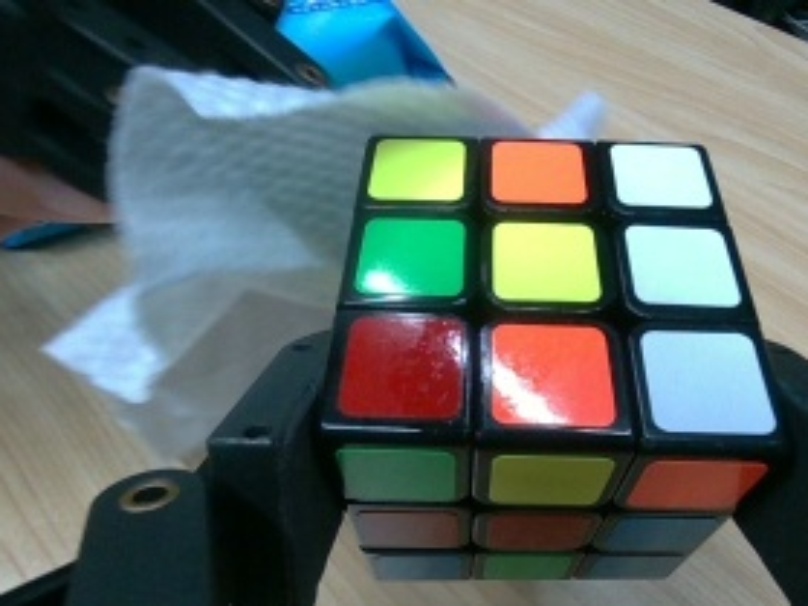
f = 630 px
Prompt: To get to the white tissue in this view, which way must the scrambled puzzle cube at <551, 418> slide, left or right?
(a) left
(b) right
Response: a

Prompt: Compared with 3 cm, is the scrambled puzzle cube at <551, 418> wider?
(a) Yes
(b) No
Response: a

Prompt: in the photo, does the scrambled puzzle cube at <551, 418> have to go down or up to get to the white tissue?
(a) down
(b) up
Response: b

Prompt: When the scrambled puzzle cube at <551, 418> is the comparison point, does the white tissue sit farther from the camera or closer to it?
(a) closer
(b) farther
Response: b

